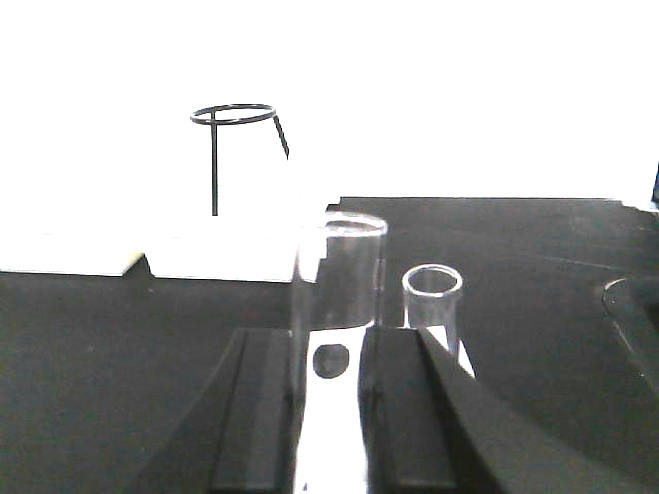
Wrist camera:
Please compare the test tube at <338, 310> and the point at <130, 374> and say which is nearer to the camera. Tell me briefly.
The test tube at <338, 310> is nearer the lens.
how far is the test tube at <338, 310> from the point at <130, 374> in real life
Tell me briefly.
Approximately 28.2 cm.
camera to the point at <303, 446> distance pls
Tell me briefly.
Somewhere near 9.9 cm.
